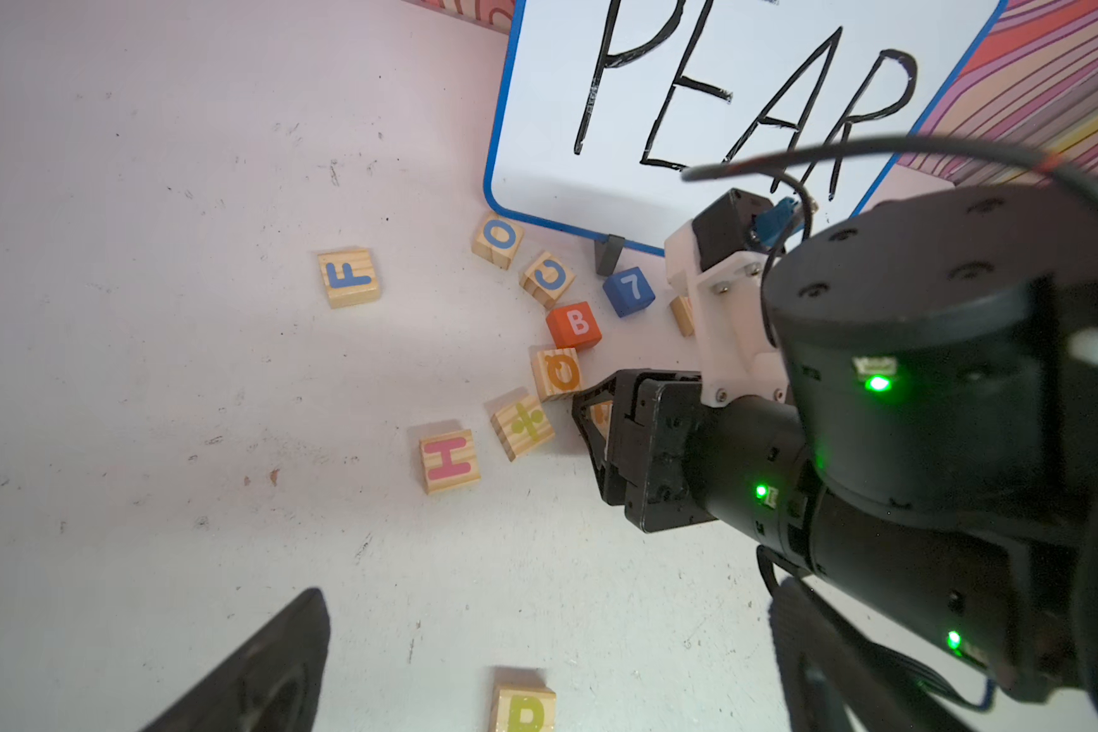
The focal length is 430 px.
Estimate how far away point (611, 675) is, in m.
0.238
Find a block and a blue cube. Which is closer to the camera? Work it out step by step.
Block: pixel (449, 452), depth ≈ 24.1 cm
Blue cube: pixel (630, 293), depth ≈ 32.4 cm
Comparison: 24.1 < 32.4
Answer: block
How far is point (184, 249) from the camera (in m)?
0.249
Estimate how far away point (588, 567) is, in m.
0.255
